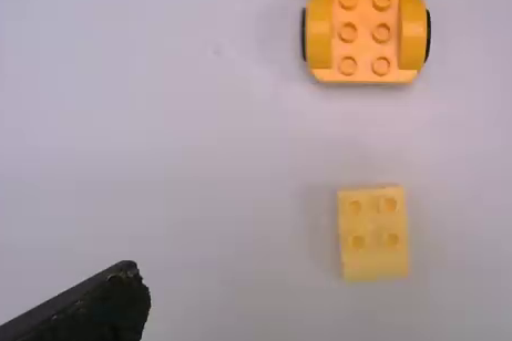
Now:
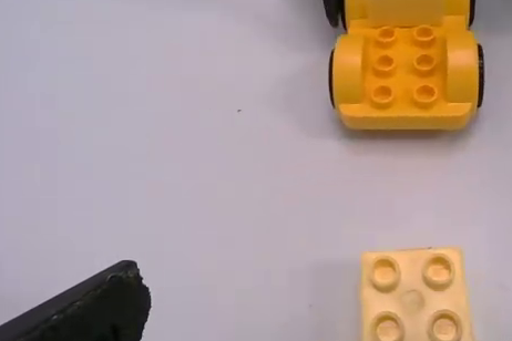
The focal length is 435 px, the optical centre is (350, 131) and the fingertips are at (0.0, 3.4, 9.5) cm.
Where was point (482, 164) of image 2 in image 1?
[422, 107]
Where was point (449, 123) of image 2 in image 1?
[400, 82]
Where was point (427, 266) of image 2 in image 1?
[381, 206]
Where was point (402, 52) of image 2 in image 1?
[364, 19]
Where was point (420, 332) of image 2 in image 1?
[377, 246]
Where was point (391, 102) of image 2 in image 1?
[355, 71]
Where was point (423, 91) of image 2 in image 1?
[381, 62]
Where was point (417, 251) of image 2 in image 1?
[375, 195]
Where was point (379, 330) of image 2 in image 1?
[352, 246]
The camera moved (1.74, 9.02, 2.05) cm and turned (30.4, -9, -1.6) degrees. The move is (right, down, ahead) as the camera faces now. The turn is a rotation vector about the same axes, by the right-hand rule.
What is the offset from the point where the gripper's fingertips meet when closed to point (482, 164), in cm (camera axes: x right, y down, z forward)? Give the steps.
In image 1: (422, 107)
Lens distortion: small
Without the rotation = (422, 107) rotated by (-30.4, 9, 1.6) degrees = (508, 364)
Disparity in y = 364 - 164 = 200 px
Pixels from centre = 364 - 131 = 233 px
Depth = (focal length · move down - pixels from centre · move ahead) / disparity = (435 · 9.02 - 233 · 2.05) / 200 = (3923.7 - 477.65) / 200 = 3446.05 / 200 = 17.2 cm
Right of the camera = (x - centre x) · depth / focal length = (482 - 350) · 17.2 / 435 = 5.2 cm
Down from the camera = (y - centre y) · depth / focal length = (164 - 131) · 17.2 / 435 = 1.3 cm
Offset = (right, down, depth) - fingertips = (5.2, 1.3, 17.2) - (0.0, 3.4, 9.5) = (5.2, -2.1, 7.7) cm
Is that point where the fingertips would close? no
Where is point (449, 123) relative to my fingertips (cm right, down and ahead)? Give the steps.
In image 1: (400, 82)
Lens distortion: small
Without the rotation = (400, 82) rotated by (-30.4, 9, 1.6) degrees = (479, 330)
Disparity in y = 330 - 123 = 207 px
Pixels from centre = 330 - 131 = 199 px
Depth = (focal length · move down - pixels from centre · move ahead) / disparity = (435 · 9.02 - 199 · 2.05) / 207 = (3923.7 - 407.95) / 207 = 3515.75 / 207 = 17.0 cm
Right of the camera = (x - centre x) · depth / focal length = (449 - 350) · 17.0 / 435 = 3.9 cm
Down from the camera = (y - centre y) · depth / focal length = (123 - 131) · 17.0 / 435 = -0.3 cm
Offset = (right, down, depth) - fingertips = (3.9, -0.3, 17.0) - (0.0, 3.4, 9.5) = (3.9, -3.7, 7.5) cm
Is that point where the fingertips would close? no
